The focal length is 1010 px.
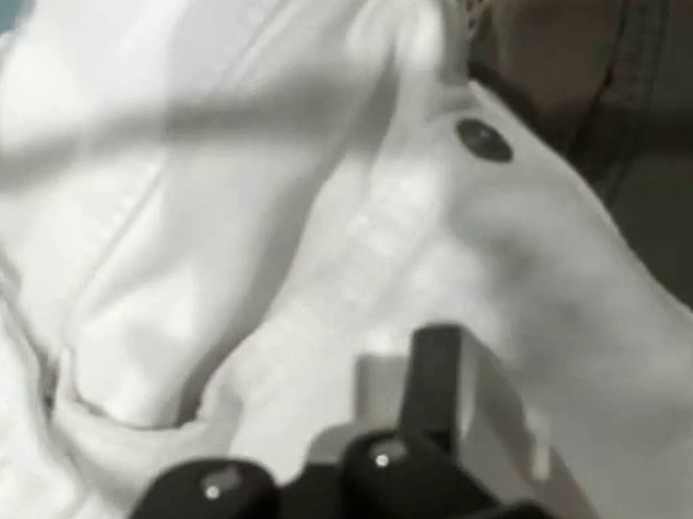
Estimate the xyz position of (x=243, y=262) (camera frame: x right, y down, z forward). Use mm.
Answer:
(-16, 1, 165)

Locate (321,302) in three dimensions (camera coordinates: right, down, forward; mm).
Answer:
(-4, 7, 160)

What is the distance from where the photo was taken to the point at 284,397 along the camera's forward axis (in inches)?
6.42

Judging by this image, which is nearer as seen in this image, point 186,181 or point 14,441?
point 186,181

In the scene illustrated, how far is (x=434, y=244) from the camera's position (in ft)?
0.496

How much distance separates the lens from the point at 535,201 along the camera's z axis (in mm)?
151

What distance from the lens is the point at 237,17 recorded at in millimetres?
162

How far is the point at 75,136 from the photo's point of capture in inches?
6.86

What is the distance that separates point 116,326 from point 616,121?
0.093 meters

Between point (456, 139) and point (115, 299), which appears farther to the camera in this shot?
point (115, 299)

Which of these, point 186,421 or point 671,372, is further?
point 186,421

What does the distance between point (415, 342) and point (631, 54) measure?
2.65 inches

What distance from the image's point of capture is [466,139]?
0.509 feet

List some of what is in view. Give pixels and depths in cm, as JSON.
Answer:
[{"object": "dark button", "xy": [482, 138], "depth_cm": 15.6}]

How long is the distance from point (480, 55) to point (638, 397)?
76mm

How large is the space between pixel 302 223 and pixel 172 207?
0.020 metres

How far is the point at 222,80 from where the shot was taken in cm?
16.1

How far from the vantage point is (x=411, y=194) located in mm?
154
